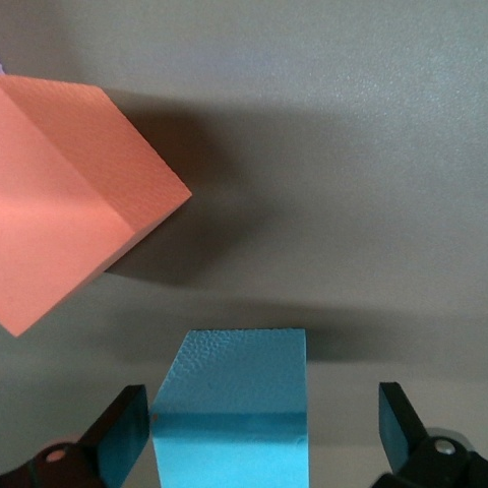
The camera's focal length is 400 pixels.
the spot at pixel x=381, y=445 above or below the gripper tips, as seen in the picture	below
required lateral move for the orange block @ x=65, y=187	left
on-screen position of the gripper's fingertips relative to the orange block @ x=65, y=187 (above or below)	below
